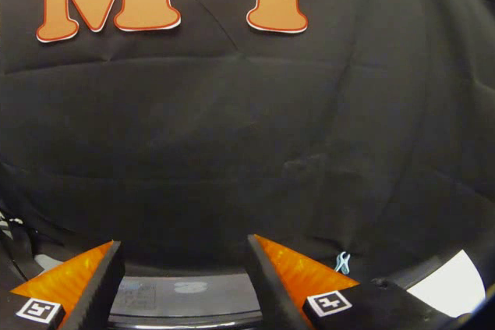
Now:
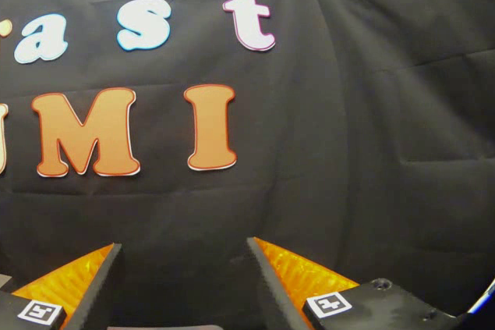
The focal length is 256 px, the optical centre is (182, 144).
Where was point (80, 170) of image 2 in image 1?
[96, 26]
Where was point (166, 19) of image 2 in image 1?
out of view
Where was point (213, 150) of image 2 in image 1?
[280, 9]
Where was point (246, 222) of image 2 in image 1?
[313, 112]
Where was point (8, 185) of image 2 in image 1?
[1, 66]
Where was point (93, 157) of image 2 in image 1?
[114, 7]
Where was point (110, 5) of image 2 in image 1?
out of view
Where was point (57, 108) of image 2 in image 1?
out of view
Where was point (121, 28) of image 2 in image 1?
out of view
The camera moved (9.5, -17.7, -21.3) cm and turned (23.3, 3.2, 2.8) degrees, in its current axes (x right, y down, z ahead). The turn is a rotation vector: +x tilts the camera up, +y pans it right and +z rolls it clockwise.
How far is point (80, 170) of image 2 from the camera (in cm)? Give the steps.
Match in image 1: (96, 26)
Lens distortion: too large to triangulate
Depth ≈ 83.6 cm
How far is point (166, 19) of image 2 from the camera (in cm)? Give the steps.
Match in image 1: out of view, so can't triangulate
Depth ≈ 91.7 cm
